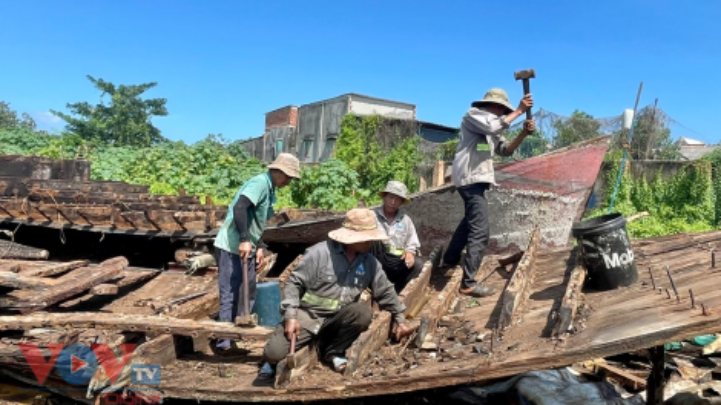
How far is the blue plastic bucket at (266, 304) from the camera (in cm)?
450.4
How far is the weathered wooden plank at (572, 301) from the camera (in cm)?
301.1
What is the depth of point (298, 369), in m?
3.15
